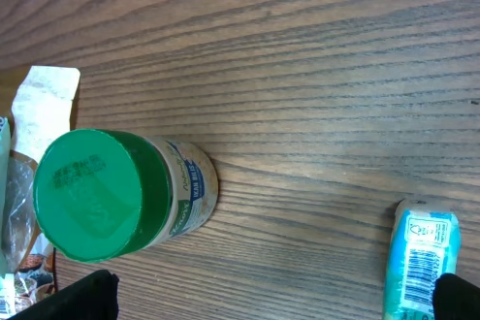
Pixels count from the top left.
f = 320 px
[request] left or right: which way does the teal packet go to reach the smooth green plastic lid?
A. left B. right
[reply] A.
[request] To land on the teal packet, should the smooth green plastic lid move up or down on screen?
A. up B. down
[reply] B.
[request] Is the smooth green plastic lid over 3.9 centimeters across?
A. No B. Yes
[reply] B.
